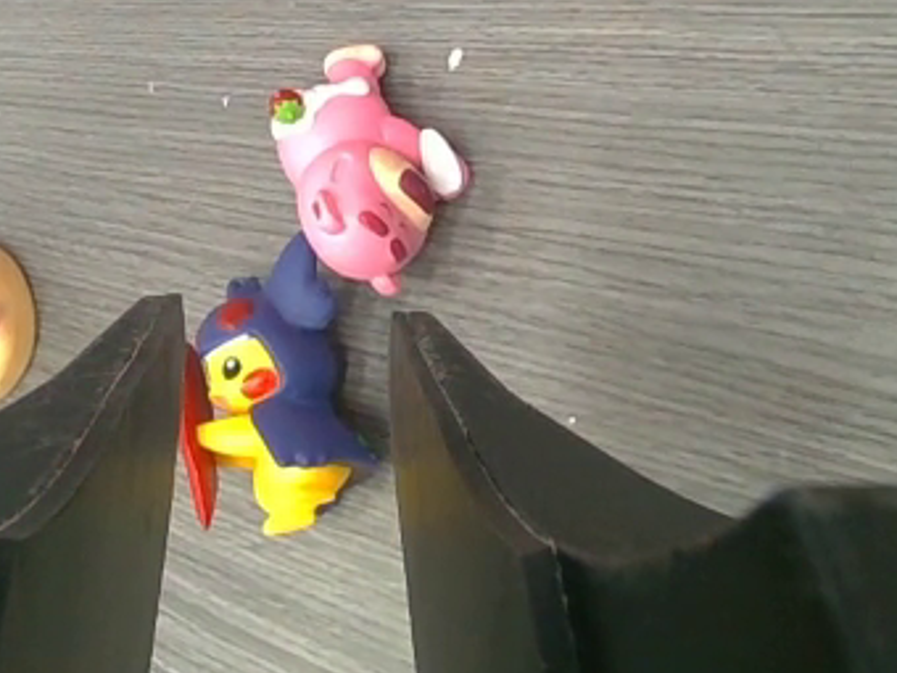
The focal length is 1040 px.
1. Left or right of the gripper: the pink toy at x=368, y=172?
Right.
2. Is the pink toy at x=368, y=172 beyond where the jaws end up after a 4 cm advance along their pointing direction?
Yes.
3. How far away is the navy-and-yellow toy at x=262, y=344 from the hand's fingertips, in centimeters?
10.7 cm.
